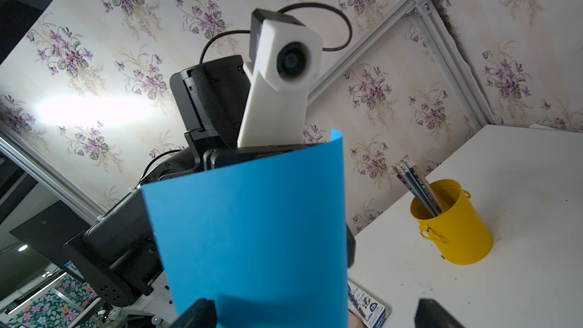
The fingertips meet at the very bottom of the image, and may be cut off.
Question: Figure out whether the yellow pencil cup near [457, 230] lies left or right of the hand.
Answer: right

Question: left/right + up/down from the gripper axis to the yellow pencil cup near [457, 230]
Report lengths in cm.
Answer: right 24.2 cm and down 15.9 cm

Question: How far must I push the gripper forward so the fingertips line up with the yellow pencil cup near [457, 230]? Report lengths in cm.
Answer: 25.1 cm

